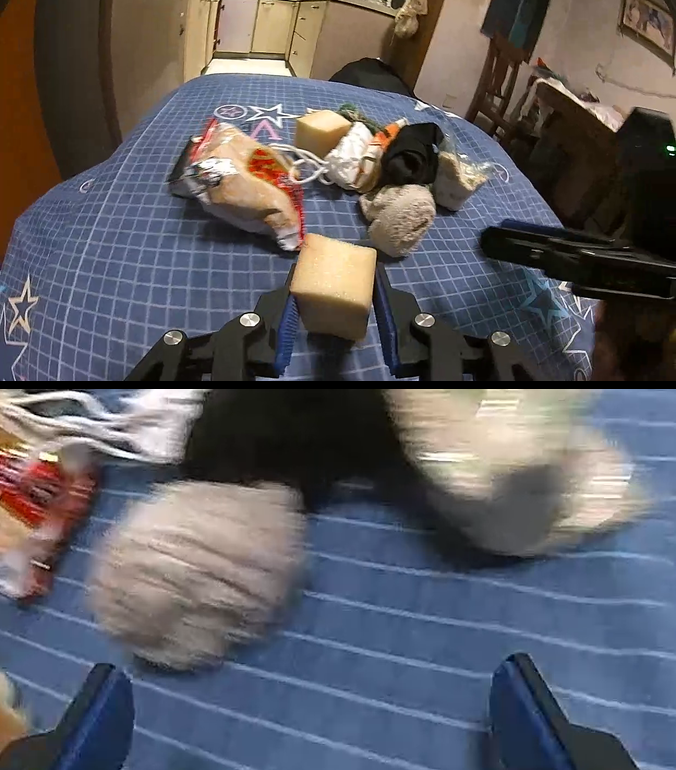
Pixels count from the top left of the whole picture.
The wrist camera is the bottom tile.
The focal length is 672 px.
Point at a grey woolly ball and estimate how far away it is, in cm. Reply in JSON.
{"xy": [200, 588], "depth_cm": 15.4}
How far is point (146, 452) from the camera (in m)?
0.200
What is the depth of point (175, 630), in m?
0.161
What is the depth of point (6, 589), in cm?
19.2
